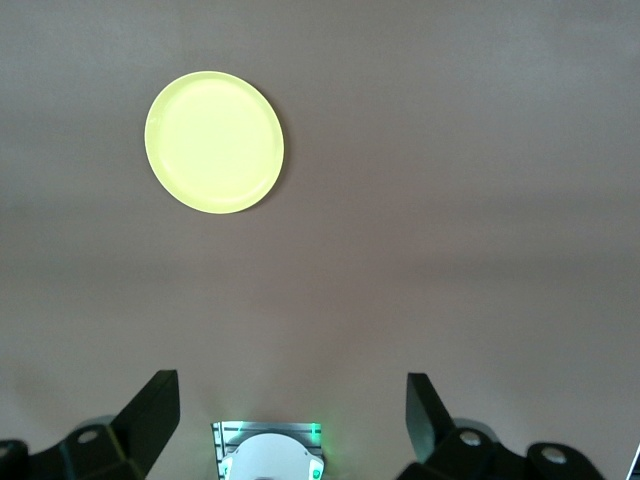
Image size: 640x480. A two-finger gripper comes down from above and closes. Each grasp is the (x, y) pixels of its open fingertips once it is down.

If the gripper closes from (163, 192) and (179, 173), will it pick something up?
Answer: Yes

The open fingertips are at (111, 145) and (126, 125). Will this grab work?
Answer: No

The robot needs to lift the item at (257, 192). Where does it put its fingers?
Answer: [[235, 191], [244, 214]]

